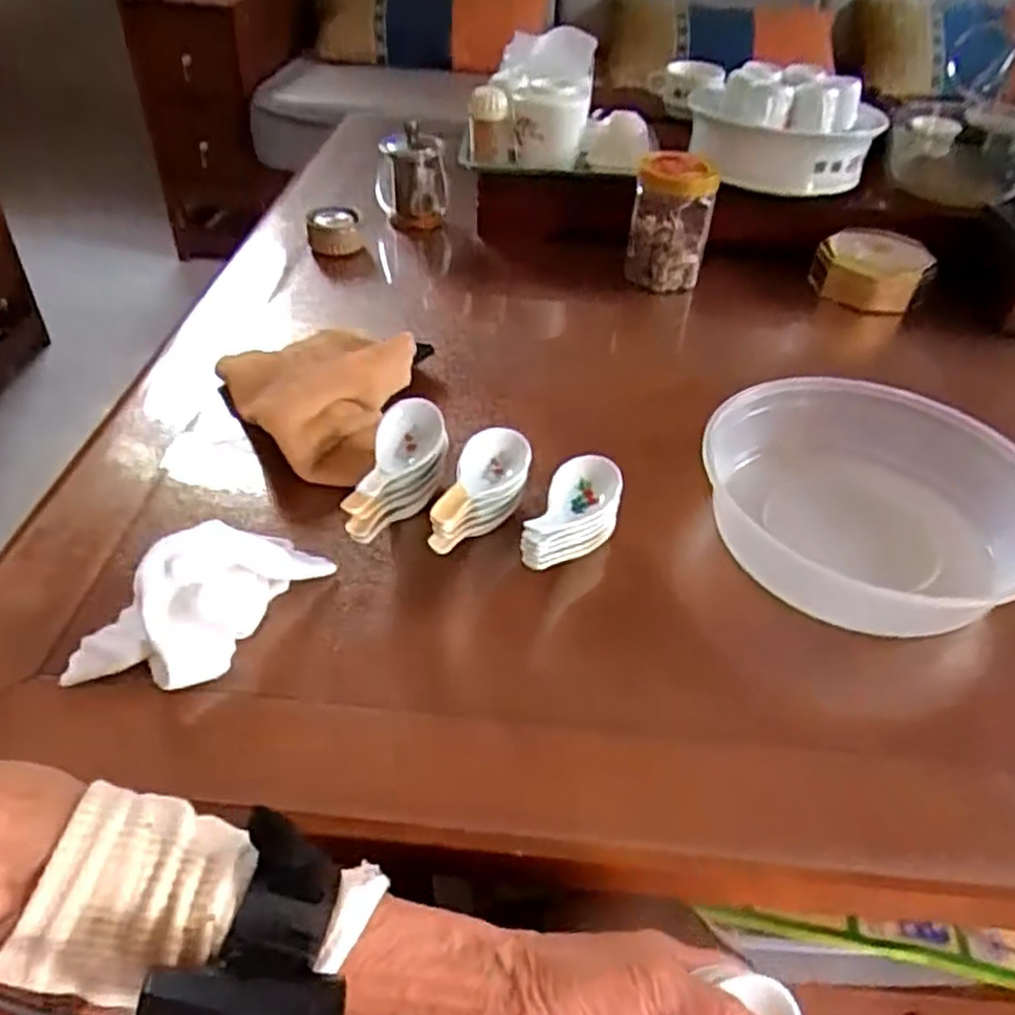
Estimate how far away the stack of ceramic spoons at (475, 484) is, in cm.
54.7
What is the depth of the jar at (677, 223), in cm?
86.9
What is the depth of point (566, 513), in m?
0.51
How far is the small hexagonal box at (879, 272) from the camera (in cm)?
91.9
